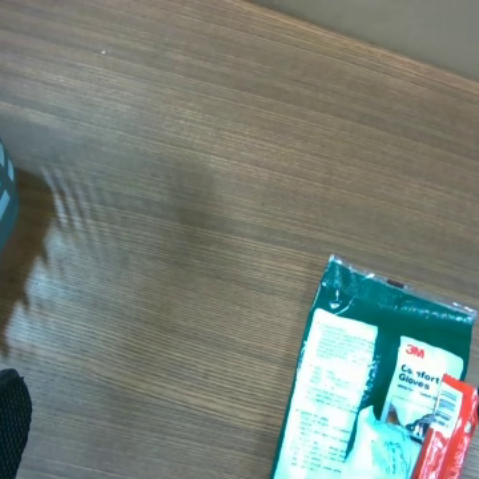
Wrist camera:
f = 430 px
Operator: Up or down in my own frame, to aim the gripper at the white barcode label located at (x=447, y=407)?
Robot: down
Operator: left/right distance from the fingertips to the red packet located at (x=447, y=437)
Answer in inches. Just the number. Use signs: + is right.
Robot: 6
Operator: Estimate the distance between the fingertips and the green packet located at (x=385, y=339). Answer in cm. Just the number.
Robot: 27
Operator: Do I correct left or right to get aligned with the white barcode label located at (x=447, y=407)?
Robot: right
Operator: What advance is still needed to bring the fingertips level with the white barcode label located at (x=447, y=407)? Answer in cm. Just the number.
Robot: 17
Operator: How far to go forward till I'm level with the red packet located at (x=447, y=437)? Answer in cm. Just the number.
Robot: 16
